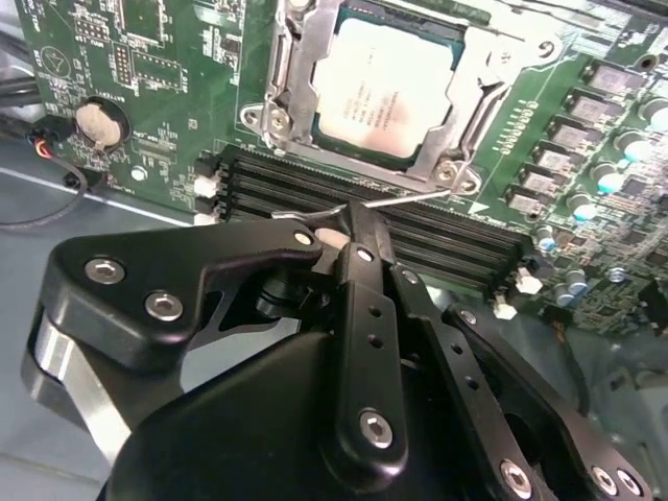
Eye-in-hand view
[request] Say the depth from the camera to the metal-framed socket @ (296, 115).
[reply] about 6.3 inches
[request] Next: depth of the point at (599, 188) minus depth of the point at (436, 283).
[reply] about -2.3 inches
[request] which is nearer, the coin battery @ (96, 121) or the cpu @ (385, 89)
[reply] the cpu
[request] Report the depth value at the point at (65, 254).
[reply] about 2.7 inches
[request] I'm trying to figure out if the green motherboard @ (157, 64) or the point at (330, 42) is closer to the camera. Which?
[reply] the point at (330, 42)
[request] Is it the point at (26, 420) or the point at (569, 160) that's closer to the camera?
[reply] the point at (26, 420)
